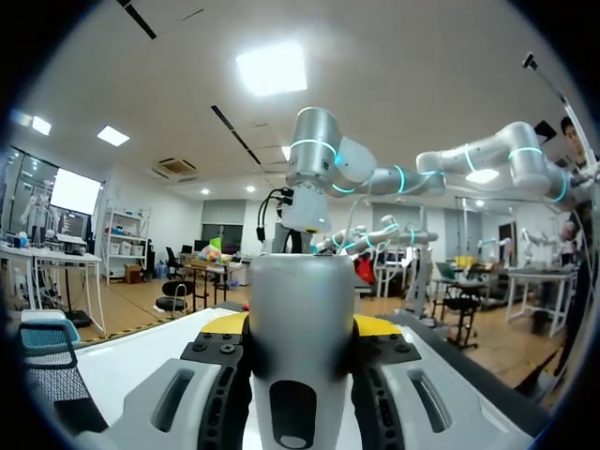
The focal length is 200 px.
farther object (the point at (381, 239) | the point at (241, 120)): the point at (241, 120)
estimated 3D distance, the point at (381, 239) to the point at (151, 125): 3.32 meters
closer to camera (the point at (436, 107) vs the point at (151, 125)): the point at (436, 107)
the point at (393, 127) depth value: 2.20 meters
the point at (178, 137) vs the point at (313, 320) nearer camera: the point at (313, 320)
